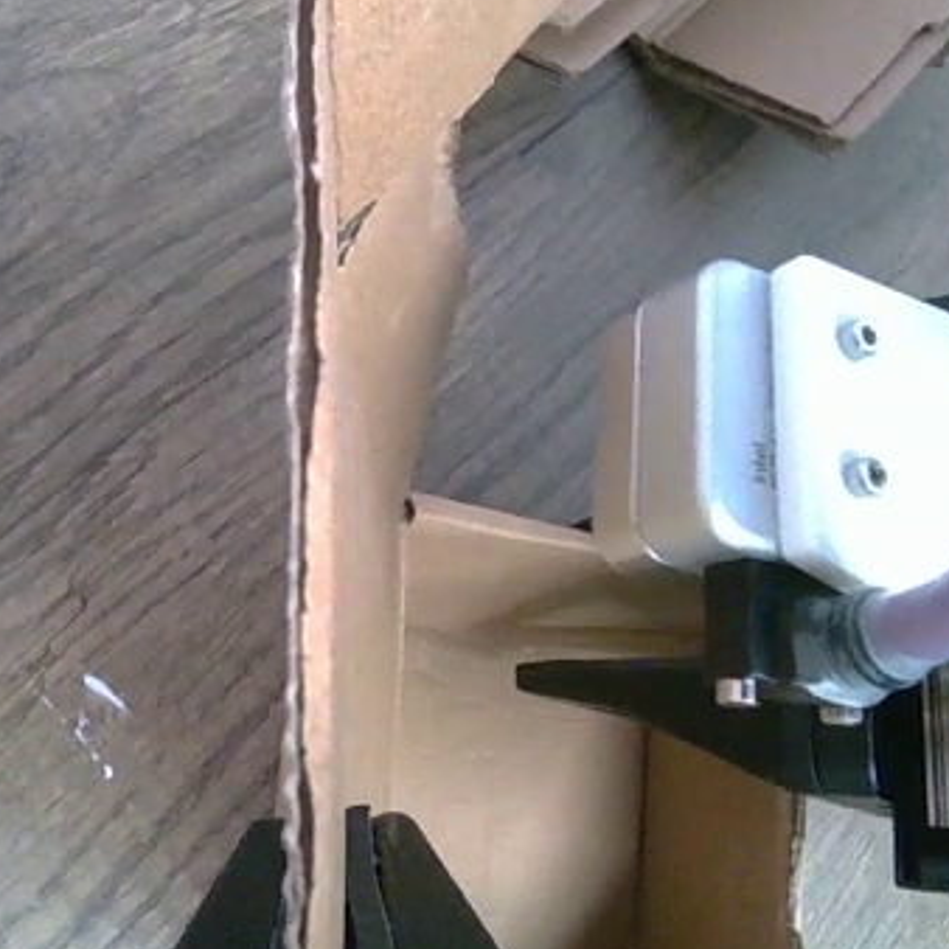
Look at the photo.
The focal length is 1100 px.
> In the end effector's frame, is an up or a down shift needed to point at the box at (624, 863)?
down
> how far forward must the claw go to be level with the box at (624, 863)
13.5cm
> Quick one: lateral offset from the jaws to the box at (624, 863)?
7.3cm right
